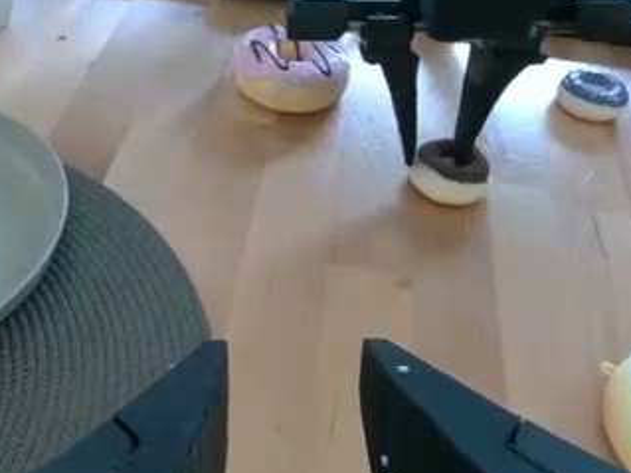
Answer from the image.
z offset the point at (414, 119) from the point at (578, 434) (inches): 3.3
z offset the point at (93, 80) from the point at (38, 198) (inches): 4.0
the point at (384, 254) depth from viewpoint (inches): 14.7
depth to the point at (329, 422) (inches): 11.5
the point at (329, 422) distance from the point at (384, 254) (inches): 4.5
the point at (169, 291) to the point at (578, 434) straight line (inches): 8.2
